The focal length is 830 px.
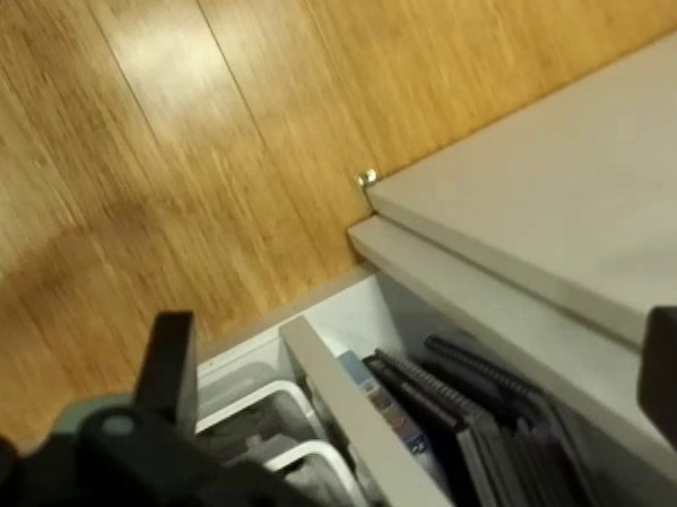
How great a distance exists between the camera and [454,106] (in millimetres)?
1227

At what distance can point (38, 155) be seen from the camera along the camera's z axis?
3.627 ft

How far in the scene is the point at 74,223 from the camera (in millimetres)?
1135

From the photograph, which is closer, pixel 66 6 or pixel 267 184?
pixel 66 6

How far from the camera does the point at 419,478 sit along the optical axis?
674mm

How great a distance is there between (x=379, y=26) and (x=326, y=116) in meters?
0.145

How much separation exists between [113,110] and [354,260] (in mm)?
411

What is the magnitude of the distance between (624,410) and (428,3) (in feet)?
2.579

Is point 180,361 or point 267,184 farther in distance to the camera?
point 267,184

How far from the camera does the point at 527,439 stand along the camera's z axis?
38.11 inches

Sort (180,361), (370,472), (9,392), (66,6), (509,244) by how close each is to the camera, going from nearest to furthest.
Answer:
(180,361)
(370,472)
(509,244)
(66,6)
(9,392)

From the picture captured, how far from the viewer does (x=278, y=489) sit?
0.094m

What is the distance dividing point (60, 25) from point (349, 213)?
482 mm

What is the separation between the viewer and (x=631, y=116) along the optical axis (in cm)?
98.5

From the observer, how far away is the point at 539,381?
67.3 cm

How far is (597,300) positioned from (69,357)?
2.626 feet

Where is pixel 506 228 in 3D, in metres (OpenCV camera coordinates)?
(0.163, -0.024, 0.830)

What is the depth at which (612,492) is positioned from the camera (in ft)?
3.112

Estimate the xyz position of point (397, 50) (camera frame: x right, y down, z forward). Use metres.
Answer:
(0.081, -0.289, 1.189)

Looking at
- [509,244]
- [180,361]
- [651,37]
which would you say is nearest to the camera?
[180,361]

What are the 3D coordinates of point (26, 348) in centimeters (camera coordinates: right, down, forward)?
(-44.8, 13.7, 115.5)

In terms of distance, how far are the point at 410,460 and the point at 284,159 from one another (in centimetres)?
58.8
